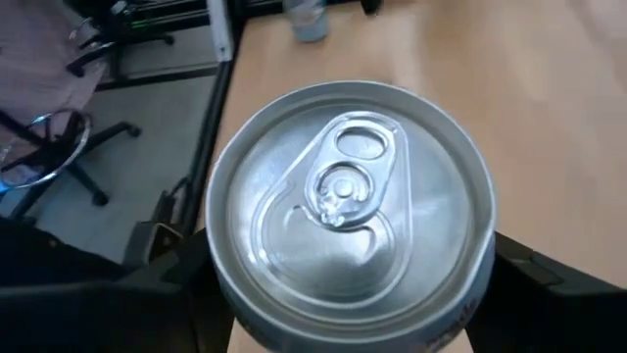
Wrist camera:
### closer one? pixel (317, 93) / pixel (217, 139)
pixel (317, 93)

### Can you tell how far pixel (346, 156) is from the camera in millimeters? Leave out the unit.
80

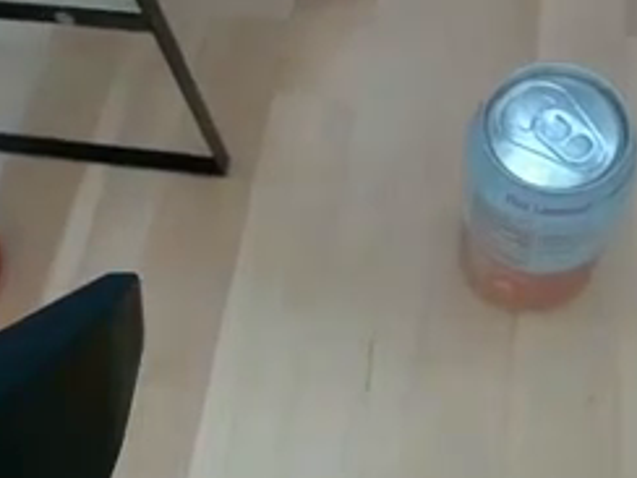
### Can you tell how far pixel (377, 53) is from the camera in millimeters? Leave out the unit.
465

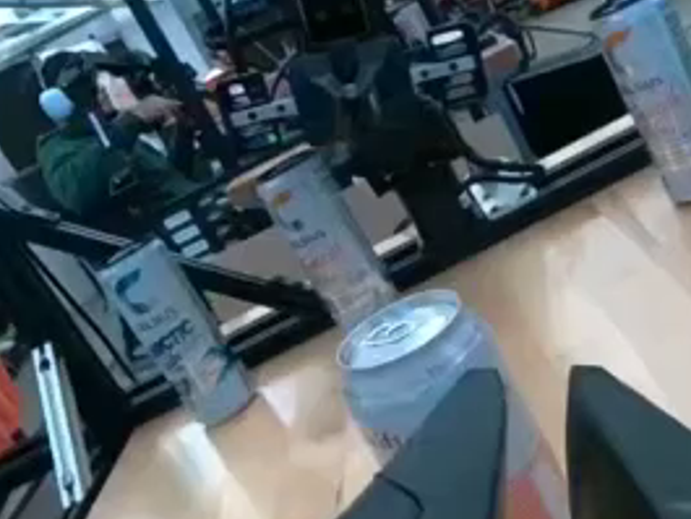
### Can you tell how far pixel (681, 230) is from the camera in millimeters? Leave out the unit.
569

